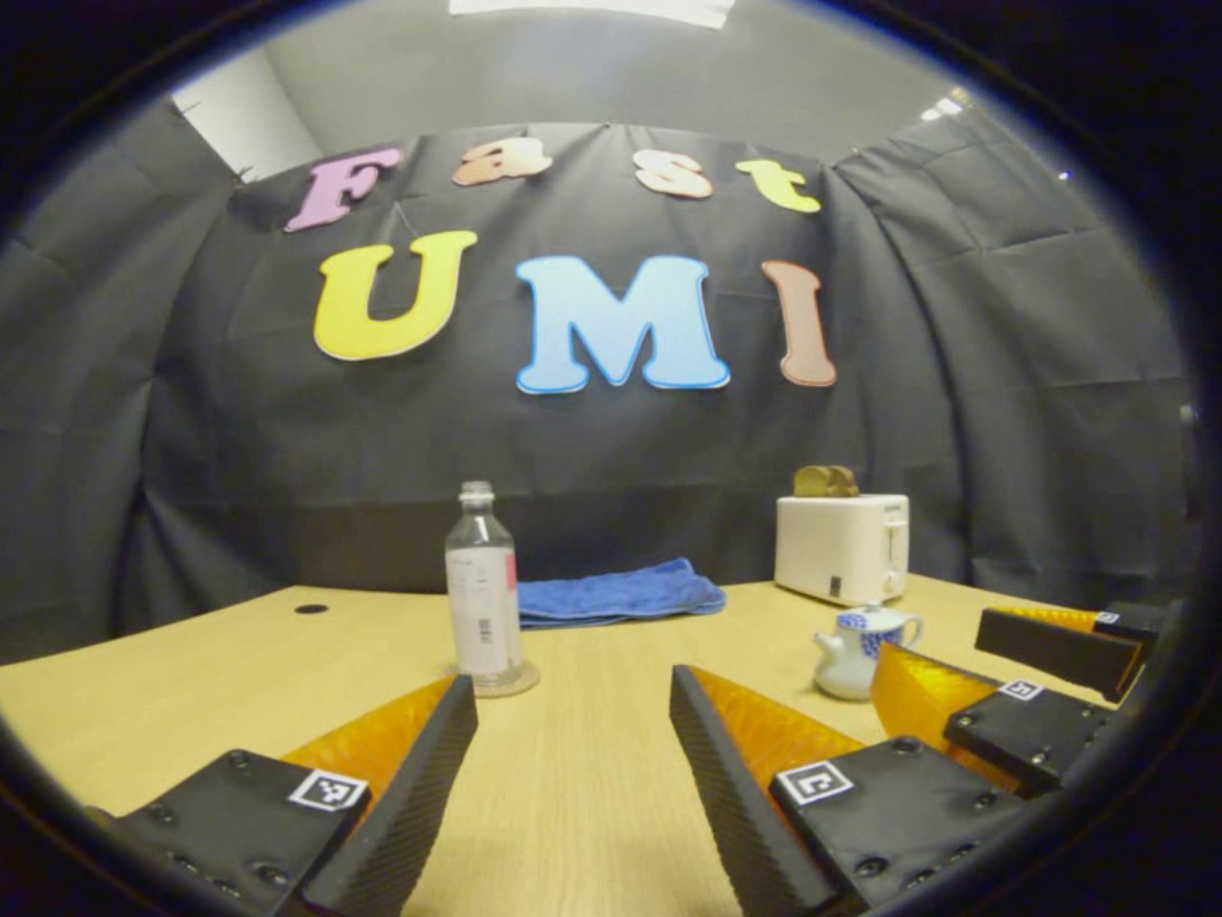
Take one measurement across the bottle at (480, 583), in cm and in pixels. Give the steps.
Actual size ≈ 6.0 cm
Endpoints: (448, 586), (515, 581)
Size in pixels = √((515 - 448)² + (586 - 581)²) = 67 px
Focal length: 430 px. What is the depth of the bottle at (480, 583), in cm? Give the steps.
Distance = focal length × actual size / size in pixels = 430 × 6.0 / 67 = 38.5 cm
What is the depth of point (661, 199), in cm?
74.2
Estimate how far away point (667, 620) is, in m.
0.548
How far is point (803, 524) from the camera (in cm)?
58.9
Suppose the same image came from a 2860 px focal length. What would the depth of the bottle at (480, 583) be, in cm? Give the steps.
Distance = focal length × actual size / size in pixels = 2860 × 6.0 / 67 = 256.1 cm
